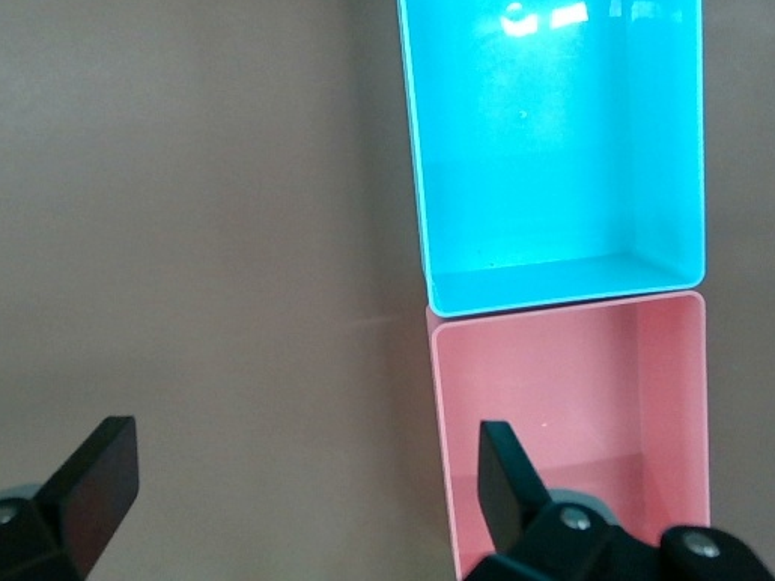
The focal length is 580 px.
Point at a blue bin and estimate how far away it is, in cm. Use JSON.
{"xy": [553, 20], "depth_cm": 55.3}
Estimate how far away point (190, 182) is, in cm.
57.1
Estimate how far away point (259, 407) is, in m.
0.609
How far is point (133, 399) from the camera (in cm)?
60.5
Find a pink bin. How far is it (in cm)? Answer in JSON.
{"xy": [596, 384], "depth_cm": 61.1}
